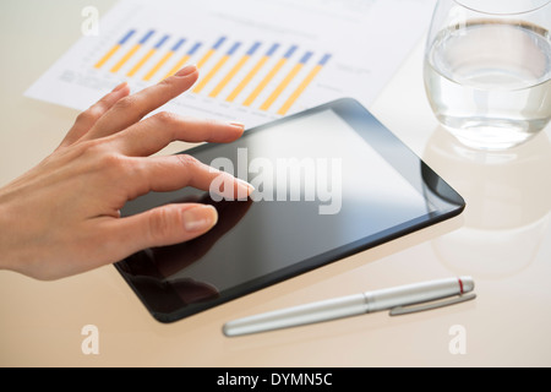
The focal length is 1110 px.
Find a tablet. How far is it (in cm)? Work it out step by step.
Pixel: (289, 208)
Edge pixels: (127, 279), (414, 154)
Size in pixels = √((414 - 127)² + (279 - 154)²) = 313 px
True size ≈ 17.3 cm
Depth = focal length × true size / size in pixels = 1110 × 17.3 / 313 = 61.4 cm
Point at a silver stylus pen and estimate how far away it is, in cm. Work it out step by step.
Pixel: (358, 306)
Edge pixels: (223, 328), (473, 287)
Size in pixels = √((473 - 223)² + (328 - 287)²) = 253 px
True size ≈ 12.9 cm
Depth = focal length × true size / size in pixels = 1110 × 12.9 / 253 = 56.6 cm
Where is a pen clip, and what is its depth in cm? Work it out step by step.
Pixel: (431, 305)
Edge pixels: (389, 314), (475, 295)
Size in pixels = √((475 - 389)² + (314 - 295)²) = 88 px
True size ≈ 4.5 cm
Depth = focal length × true size / size in pixels = 1110 × 4.5 / 88 = 56.8 cm
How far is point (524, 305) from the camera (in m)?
0.574
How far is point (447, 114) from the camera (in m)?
0.639
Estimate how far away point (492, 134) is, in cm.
63.5
